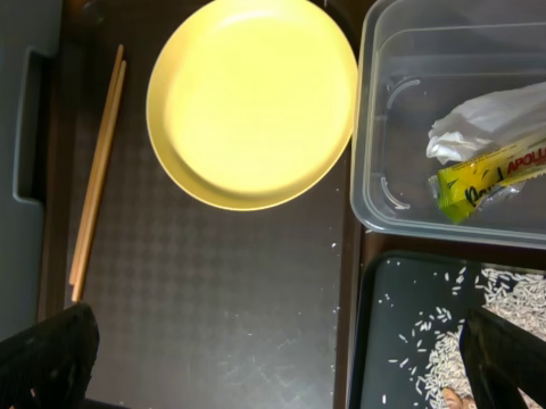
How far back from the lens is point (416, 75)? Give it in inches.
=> 11.3 inches
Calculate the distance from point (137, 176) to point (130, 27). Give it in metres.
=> 0.148 metres
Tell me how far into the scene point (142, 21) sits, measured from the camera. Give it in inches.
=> 14.0 inches
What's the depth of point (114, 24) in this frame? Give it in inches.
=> 14.4 inches
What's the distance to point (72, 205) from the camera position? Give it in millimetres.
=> 371 millimetres
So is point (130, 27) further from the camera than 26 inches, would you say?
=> No
